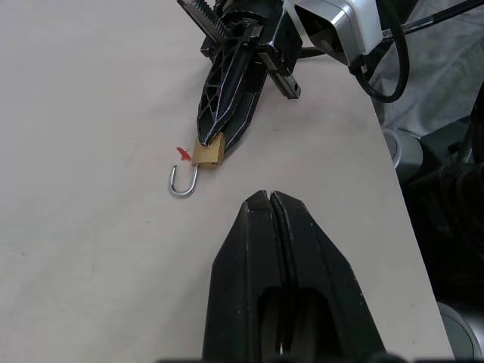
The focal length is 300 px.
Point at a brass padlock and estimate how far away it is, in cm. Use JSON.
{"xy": [209, 158], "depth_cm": 18.9}
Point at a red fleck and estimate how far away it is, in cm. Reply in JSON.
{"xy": [185, 156], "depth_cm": 19.9}
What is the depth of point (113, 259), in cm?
16.0
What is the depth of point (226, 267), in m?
0.066
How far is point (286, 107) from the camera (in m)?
0.224
